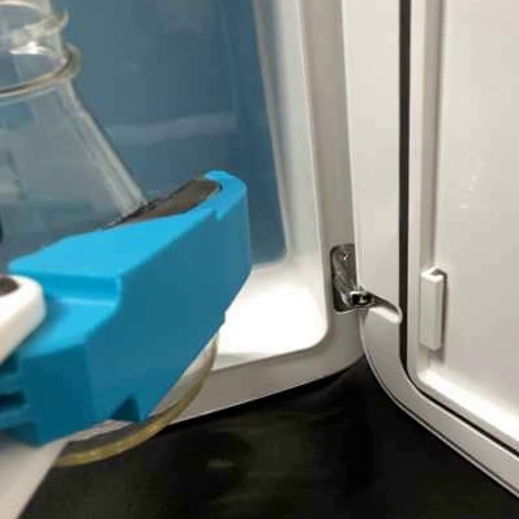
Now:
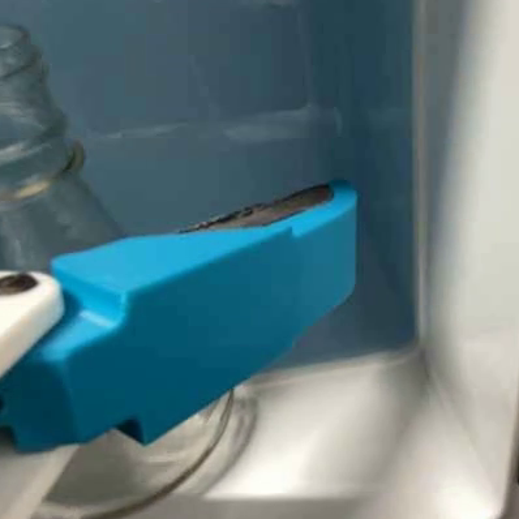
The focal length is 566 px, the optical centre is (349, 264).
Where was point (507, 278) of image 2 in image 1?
[307, 169]
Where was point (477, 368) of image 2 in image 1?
[308, 241]
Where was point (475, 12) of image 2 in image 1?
[274, 16]
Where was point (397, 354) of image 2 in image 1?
[275, 261]
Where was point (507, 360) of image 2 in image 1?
[315, 223]
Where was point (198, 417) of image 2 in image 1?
hidden
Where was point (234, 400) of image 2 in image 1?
hidden
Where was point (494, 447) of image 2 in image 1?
[320, 288]
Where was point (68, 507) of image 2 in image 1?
hidden
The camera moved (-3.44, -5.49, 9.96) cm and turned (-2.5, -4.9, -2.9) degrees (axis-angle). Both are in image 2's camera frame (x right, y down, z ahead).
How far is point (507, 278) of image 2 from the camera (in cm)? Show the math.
Match in image 1: (307, 169)
Lens distortion: small
With the camera's turn undone = (307, 169) rotated by (2.5, 4.9, 2.9) degrees = (361, 143)
Shift in x = 361 - 507 = -146 px
Pixels from centre = 361 - 349 = 12 px
Depth = (focal length * move right - pixels from centre * move ahead) / shift = (566 * (-3.44) - 12 * 9.96) / (-146) = (-1947.04 - 119.52) / (-146) = -2066.56 / (-146) = 14.2 cm
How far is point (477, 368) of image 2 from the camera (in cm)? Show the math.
Match in image 1: (308, 241)
Lens distortion: small
With the camera's turn undone = (308, 241) rotated by (2.5, 4.9, 2.9) degrees = (358, 215)
Shift in y = 215 - 368 = -153 px
Pixels from centre = 215 - 264 = -49 px
Depth = (focal length * move down - pixels from centre * move ahead) / shift = (566 * (-5.49) - (-49) * 9.96) / (-153) = (-3107.34 - (-488.04)) / (-153) = -2619.3 / (-153) = 17.1 cm
